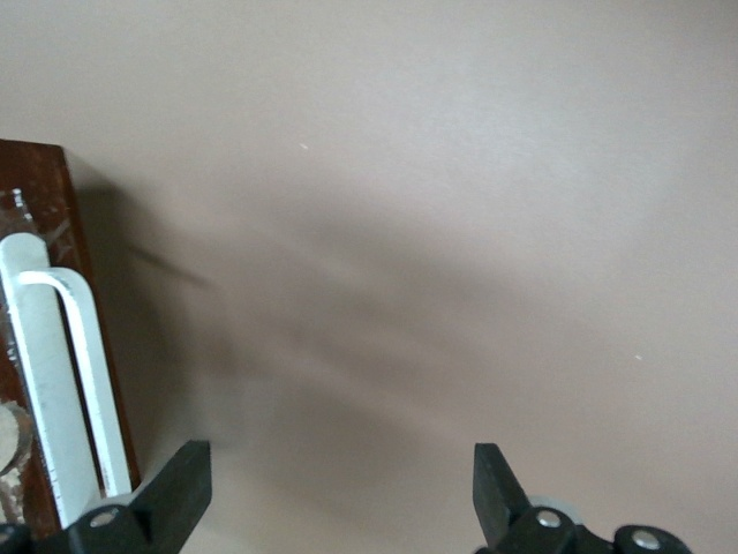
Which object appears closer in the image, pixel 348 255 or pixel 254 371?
pixel 348 255

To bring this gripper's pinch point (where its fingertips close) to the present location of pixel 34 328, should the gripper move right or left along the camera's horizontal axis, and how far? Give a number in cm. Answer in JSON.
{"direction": "left", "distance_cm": 20.0}

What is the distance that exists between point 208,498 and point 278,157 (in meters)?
0.302

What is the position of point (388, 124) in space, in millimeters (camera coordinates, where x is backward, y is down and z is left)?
(-362, -129, -13)

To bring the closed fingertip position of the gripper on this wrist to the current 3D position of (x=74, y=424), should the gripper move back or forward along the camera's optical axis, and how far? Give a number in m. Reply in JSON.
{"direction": "forward", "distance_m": 0.138}

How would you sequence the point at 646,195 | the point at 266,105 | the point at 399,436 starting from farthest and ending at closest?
the point at 399,436 → the point at 266,105 → the point at 646,195

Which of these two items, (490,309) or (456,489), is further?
(456,489)

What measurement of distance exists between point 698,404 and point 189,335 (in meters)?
0.463

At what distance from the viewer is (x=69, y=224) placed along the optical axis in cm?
32.0

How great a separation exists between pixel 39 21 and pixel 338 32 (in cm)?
26.1

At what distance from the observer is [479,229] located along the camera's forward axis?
370 millimetres

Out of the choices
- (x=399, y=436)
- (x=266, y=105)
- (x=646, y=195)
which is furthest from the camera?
(x=399, y=436)

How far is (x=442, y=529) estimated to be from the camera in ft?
1.442

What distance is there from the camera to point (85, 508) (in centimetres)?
28.8

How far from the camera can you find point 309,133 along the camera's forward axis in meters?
0.376

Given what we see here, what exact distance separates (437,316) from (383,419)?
11.5 centimetres

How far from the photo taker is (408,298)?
39.4cm

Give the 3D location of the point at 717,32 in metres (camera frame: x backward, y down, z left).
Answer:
(-0.315, -0.176, -0.243)

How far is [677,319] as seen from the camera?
14.23 inches

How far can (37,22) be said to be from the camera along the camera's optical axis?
0.383 m

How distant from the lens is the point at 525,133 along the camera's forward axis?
0.348m

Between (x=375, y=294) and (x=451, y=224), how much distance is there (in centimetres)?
9.1

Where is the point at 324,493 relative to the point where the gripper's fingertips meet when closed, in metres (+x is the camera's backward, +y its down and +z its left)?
(-0.289, 0.161, 0.036)

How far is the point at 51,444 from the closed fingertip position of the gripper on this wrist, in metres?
0.240

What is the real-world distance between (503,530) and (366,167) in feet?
1.007

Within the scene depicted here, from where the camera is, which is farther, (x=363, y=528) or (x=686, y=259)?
(x=363, y=528)

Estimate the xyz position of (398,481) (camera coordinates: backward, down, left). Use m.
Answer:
(-0.436, 0.194, -0.026)
